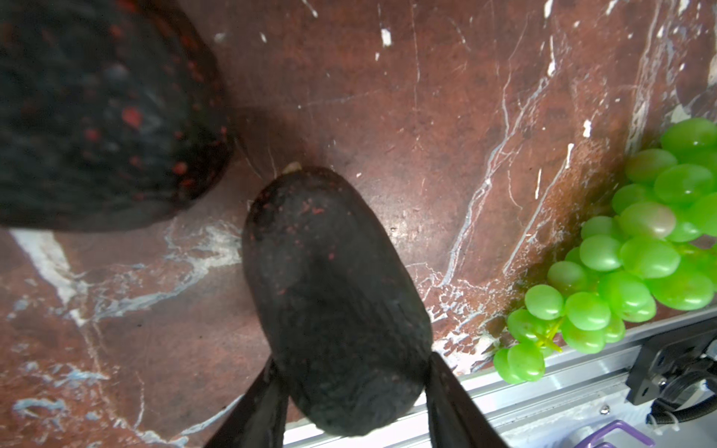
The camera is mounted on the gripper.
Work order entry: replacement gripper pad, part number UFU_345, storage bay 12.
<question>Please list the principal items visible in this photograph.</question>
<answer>The photograph shows dark avocados, a bunch of green grapes, black gripper fingers, a reddish-brown marbled surface and a pale metallic rail.</answer>
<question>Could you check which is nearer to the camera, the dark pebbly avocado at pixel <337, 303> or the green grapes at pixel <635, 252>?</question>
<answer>The dark pebbly avocado.</answer>
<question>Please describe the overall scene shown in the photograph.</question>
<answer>The scene is a close view of produce resting on a reddish-brown surface with white, marble-like veining. Black gripper fingers reach in from the bottom edge toward a dark fruit, while a bunch of green fruit lies to the right. A pale metallic rail and a black cable appear in the lower right corner.</answer>
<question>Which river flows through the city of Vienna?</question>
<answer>The Danube flows through the city of Vienna.</answer>
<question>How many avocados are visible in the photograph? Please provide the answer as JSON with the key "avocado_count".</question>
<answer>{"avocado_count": 2}</answer>
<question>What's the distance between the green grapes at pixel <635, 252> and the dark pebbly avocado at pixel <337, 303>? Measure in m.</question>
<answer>0.146 meters.</answer>
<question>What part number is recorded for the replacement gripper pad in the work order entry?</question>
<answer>The recorded part number is UFU_345.</answer>
